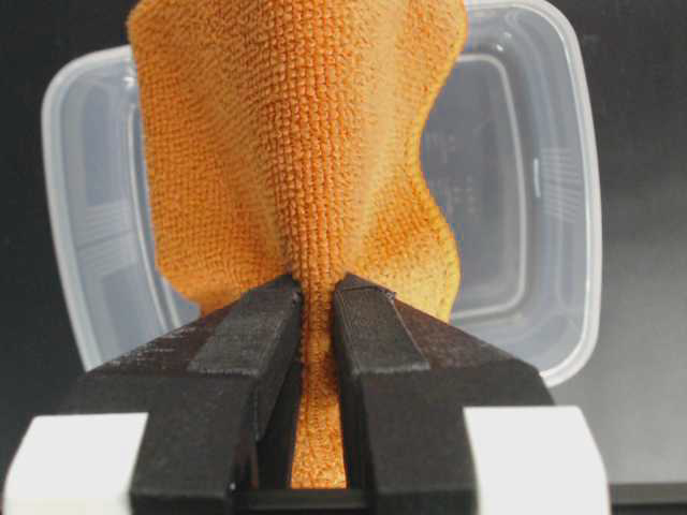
**camera-to-point [463, 313] minus camera-to-point [574, 363] (mm)? Reply in plain English.**
My estimate is 49 millimeters.

**From where this photo was taken, how far away is point [578, 383] (mm)? Reply in plain English.**
Somewhere near 345 millimeters.

**How far is point [574, 363] from point [463, 313] (mm)? Reply in plain English.**
My estimate is 63 millimeters.

**If you stretched a string from point [574, 267] straight to point [578, 383], how long would it be (mm)? Reply in plain English.**
That's roughly 76 millimeters.

**Using depth, how far is point [522, 39] from point [647, 329] (mm)? Reply in plain English.**
Around 157 millimeters, point to point.

